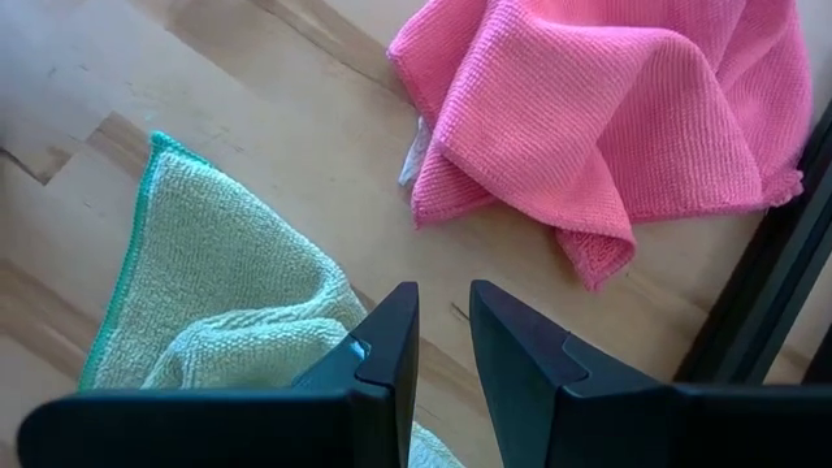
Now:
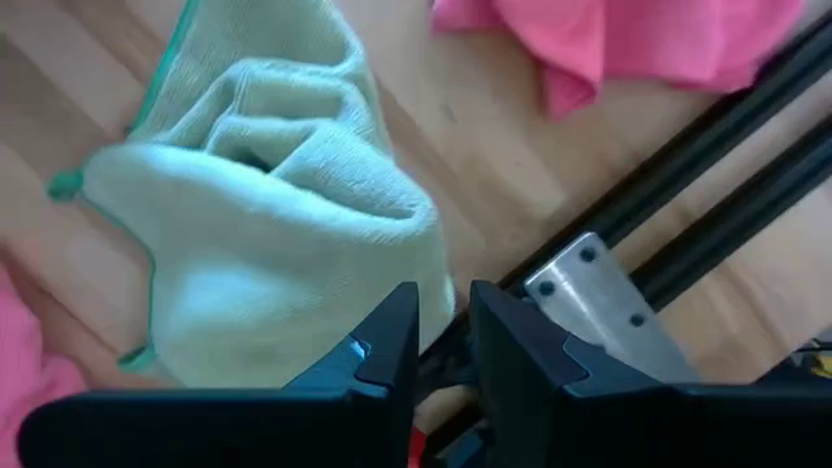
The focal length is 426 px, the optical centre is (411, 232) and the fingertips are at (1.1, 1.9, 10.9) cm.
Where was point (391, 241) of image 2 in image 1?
out of view
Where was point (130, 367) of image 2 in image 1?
out of view
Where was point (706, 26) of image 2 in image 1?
[728, 143]
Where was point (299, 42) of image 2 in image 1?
[260, 282]
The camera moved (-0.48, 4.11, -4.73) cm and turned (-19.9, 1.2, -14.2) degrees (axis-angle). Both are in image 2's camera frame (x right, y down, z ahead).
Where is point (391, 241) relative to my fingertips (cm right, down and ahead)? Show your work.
Match in image 1: out of view, so can't triangulate
Depth ≈ 15.3 cm
Right of the camera = (x − centre x) × depth ÷ focal length = (391 − 411) × 15.3 ÷ 426 = -0.7 cm
Down from the camera = (y − centre y) × depth ÷ focal length = (241 − 232) × 15.3 ÷ 426 = 0.3 cm
From the fingertips = (right, down, depth) − fingertips = (-0.7, 0.3, 15.3) − (1.1, 1.9, 10.9) = (-1.8, -1.6, 4.4) cm
Would closing now pinch that exact spot? no
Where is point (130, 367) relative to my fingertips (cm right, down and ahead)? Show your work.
Match in image 1: out of view, so can't triangulate
Depth ≈ 22.1 cm
Right of the camera ≈ -14.8 cm
Down from the camera ≈ 7.1 cm
From the fingertips = (right, down, depth) − fingertips = (-14.8, 7.1, 22.1) − (1.1, 1.9, 10.9) = (-15.9, 5.2, 11.2) cm
Would closing now pinch that exact spot? no
